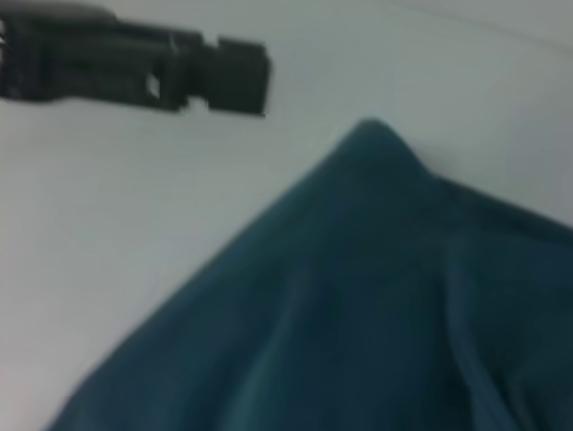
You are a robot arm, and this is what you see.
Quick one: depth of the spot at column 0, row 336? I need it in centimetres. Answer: The estimated depth of the spot at column 0, row 336 from the camera is 45.6 centimetres.
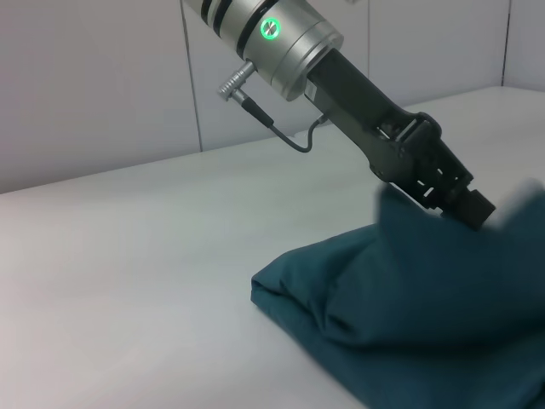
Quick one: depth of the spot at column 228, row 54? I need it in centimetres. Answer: The estimated depth of the spot at column 228, row 54 from the camera is 91.6 centimetres.
